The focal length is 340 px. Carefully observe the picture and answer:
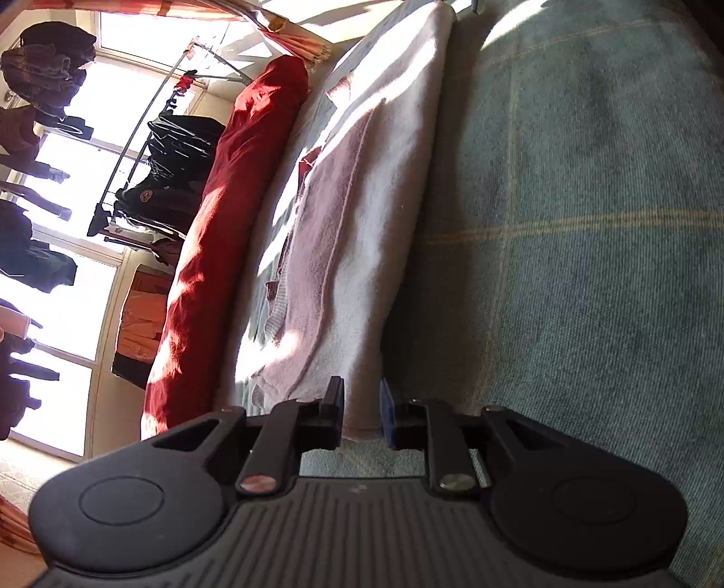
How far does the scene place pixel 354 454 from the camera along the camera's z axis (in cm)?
21.0

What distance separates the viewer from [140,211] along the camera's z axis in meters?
1.30

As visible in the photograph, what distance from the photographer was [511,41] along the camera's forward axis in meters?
0.18

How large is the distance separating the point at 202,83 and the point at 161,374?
2566mm

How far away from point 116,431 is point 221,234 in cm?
214.3

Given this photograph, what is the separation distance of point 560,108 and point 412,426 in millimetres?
175

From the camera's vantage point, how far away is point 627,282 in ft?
0.32

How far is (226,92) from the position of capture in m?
2.19

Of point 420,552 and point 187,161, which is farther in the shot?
point 187,161

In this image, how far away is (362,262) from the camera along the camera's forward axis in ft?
0.76

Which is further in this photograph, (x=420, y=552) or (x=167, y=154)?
(x=167, y=154)

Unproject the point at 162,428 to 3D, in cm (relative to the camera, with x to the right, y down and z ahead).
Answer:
(-42.4, 26.7, 60.8)

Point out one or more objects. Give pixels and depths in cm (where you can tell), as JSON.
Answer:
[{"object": "red duvet", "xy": [217, 235], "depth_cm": 67.6}, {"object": "teal checked bedspread", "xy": [588, 226], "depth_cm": 11.7}, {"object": "pale pink folded fleece garment", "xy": [385, 203], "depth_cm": 22.8}, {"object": "window", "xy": [82, 149]}, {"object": "drying rack", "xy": [136, 130]}]

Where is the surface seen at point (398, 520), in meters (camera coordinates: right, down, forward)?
(0.007, 0.037, 0.050)

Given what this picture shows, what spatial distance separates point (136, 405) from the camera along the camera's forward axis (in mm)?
1946

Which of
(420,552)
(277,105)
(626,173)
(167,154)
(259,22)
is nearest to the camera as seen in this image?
(420,552)

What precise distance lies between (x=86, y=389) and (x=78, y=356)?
0.25 meters

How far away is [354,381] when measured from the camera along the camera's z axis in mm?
189
